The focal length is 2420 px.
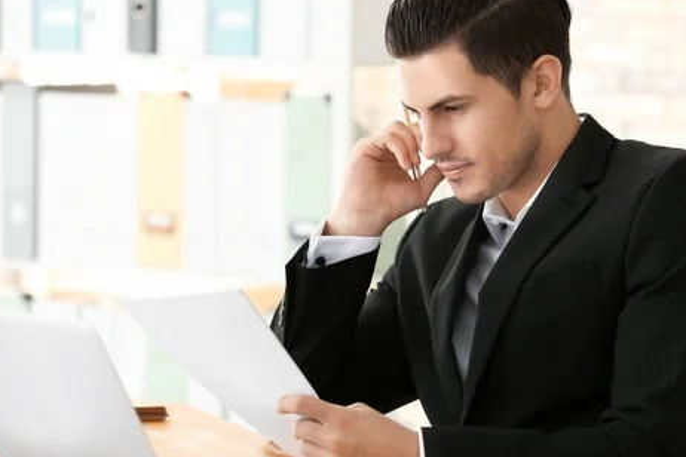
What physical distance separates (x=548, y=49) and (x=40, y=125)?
217cm

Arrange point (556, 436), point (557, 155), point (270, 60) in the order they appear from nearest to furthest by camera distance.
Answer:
point (556, 436) → point (557, 155) → point (270, 60)

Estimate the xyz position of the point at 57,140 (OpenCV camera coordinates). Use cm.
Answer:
(-58, -18, 489)

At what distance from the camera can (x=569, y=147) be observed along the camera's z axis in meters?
2.85

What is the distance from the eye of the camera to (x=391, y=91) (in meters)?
6.03

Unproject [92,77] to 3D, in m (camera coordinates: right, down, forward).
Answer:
(-0.50, -0.30, 4.85)

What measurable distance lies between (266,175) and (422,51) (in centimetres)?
196

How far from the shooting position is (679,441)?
8.16 ft

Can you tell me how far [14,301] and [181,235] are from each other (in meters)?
0.42

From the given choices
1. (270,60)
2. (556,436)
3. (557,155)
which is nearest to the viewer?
(556,436)

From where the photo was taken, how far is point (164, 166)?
4839 millimetres

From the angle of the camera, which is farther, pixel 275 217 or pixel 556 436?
pixel 275 217

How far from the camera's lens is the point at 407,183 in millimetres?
3230

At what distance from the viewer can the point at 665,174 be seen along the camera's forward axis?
2656 millimetres

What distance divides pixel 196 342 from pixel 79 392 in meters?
0.35

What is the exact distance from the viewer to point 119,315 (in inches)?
194

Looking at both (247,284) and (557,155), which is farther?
(247,284)

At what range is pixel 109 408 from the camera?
2.12 metres

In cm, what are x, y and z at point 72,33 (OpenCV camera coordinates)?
(-55, -39, 487)

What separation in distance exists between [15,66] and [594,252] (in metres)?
2.43

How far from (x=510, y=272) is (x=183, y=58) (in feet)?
7.03

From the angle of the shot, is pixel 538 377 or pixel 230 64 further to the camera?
pixel 230 64

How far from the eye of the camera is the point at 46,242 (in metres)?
4.92
